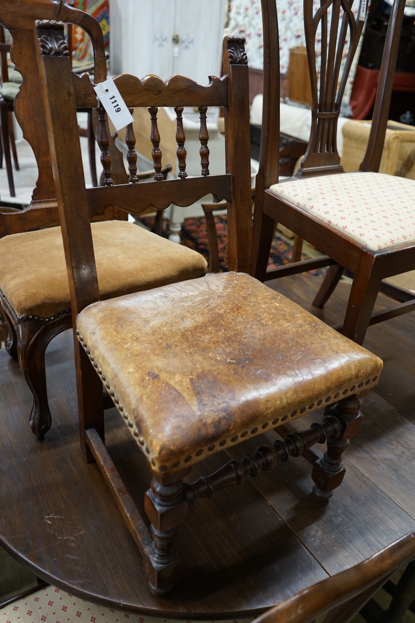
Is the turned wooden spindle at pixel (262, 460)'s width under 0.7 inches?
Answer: No
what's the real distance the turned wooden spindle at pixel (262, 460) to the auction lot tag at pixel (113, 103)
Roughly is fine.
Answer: About 26 inches
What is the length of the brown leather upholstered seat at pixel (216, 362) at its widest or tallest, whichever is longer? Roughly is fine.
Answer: About 18 inches
